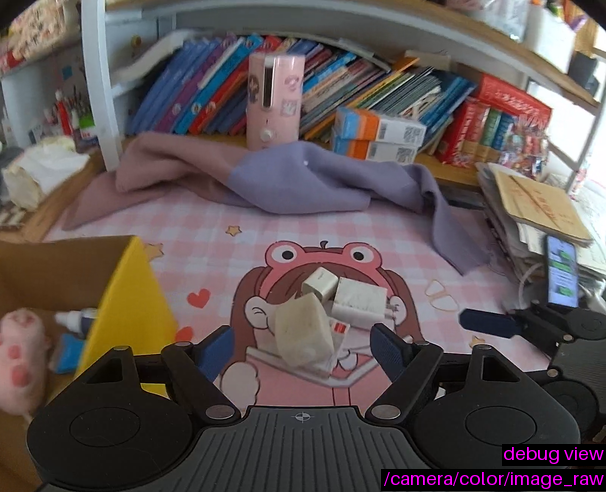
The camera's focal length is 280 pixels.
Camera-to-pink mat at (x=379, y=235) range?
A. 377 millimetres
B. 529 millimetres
A
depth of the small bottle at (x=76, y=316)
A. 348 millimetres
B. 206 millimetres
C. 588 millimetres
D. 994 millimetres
B
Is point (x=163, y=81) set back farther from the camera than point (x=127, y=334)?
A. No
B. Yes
B
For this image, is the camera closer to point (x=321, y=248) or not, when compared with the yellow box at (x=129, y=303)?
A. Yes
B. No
B
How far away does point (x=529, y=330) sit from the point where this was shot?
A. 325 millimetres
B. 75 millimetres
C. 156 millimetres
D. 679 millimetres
C
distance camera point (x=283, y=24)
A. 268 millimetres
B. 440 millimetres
B
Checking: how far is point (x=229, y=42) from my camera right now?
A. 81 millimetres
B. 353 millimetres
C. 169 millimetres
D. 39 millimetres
B
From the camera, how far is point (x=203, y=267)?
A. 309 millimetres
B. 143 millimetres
A
